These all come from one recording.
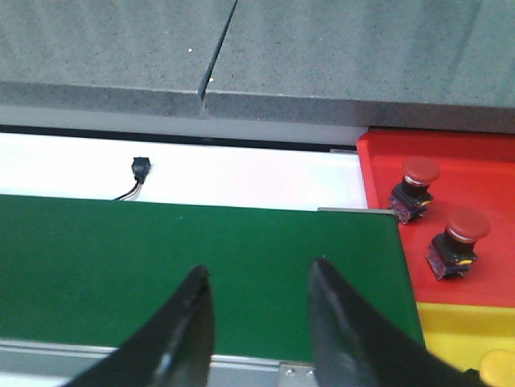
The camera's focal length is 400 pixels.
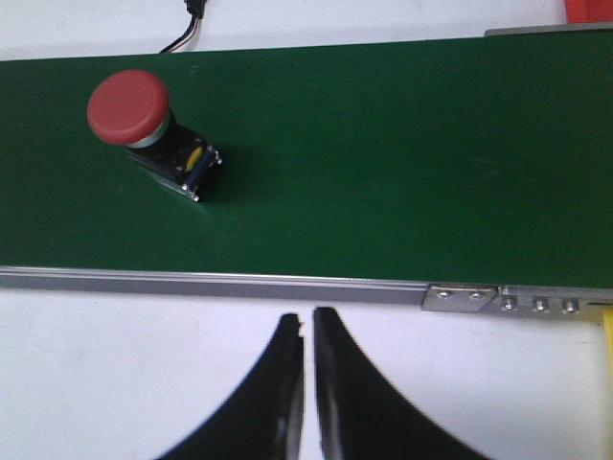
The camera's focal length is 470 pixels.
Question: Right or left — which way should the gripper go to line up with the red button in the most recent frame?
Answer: left

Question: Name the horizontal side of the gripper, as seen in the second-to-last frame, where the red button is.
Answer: right

